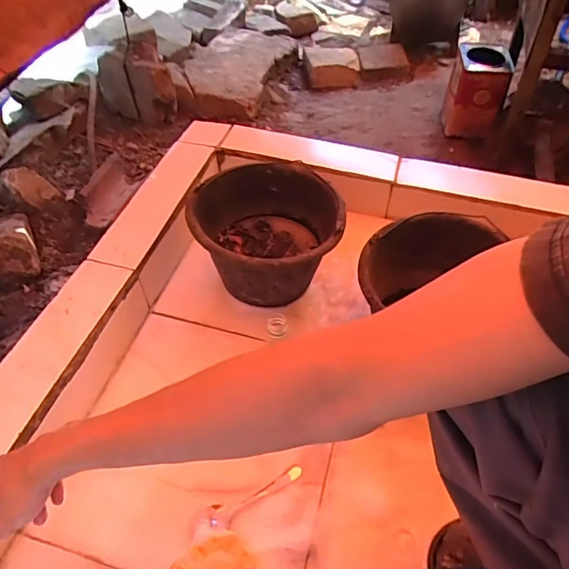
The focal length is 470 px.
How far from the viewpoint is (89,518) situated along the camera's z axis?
66.3cm

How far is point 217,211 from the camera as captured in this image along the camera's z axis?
94.2cm

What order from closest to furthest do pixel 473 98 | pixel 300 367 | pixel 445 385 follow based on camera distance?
1. pixel 445 385
2. pixel 300 367
3. pixel 473 98

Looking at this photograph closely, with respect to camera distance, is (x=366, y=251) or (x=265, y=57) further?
(x=265, y=57)

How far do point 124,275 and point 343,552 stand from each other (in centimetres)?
54.9

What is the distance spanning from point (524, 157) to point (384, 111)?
541 mm

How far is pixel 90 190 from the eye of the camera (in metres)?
1.289

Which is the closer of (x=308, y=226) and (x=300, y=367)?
(x=300, y=367)

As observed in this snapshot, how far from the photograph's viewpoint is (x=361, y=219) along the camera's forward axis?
3.545 feet

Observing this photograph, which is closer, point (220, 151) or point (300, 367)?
point (300, 367)

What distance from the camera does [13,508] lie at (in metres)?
0.403

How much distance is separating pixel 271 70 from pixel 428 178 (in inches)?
39.22

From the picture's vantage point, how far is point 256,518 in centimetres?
66.4

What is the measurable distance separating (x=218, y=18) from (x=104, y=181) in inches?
48.68

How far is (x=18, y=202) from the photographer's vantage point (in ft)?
3.995

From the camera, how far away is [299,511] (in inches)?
26.38

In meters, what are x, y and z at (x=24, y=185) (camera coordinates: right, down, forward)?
(-0.666, -0.254, 1.213)

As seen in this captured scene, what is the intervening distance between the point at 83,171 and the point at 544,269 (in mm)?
1423

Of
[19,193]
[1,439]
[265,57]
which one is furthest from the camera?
[265,57]

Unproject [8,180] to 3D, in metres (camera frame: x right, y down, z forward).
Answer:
(-0.694, -0.262, 1.191)

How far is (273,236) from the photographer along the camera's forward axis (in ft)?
3.086

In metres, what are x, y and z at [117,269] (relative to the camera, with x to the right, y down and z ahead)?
(-0.292, -0.026, 0.824)

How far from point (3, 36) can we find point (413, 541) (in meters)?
1.284
